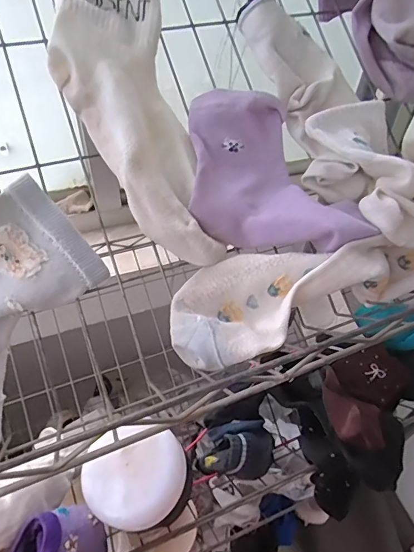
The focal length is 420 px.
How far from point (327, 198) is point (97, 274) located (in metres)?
0.20

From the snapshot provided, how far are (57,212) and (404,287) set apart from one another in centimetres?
27.2

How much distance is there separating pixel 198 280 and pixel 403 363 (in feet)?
1.31

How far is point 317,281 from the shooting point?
0.29m

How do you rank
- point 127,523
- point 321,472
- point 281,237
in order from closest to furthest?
point 281,237 < point 127,523 < point 321,472

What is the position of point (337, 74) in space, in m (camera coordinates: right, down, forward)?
(0.113, -0.174, 0.355)

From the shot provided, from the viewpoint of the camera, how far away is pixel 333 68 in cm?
35.3

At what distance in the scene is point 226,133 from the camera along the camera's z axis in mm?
325

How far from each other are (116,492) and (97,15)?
42.8 cm

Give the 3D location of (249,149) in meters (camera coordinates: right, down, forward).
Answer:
(0.034, -0.102, 0.333)

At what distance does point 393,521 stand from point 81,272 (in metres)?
1.21

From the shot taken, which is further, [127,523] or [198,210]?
[127,523]

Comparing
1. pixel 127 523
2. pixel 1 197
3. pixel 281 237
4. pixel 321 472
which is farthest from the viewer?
pixel 321 472

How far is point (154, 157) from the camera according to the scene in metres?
0.30

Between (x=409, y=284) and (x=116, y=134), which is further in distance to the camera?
(x=409, y=284)

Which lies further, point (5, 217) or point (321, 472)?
point (321, 472)

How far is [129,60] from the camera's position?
0.991 feet

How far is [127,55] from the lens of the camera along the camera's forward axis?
303 mm

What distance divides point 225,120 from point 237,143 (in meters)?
0.02

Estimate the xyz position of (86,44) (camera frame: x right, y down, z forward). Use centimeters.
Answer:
(-8.4, -16.2, 28.7)

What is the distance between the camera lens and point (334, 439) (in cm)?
50.2

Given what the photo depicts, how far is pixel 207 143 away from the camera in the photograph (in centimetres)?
32.2

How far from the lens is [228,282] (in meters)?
0.30
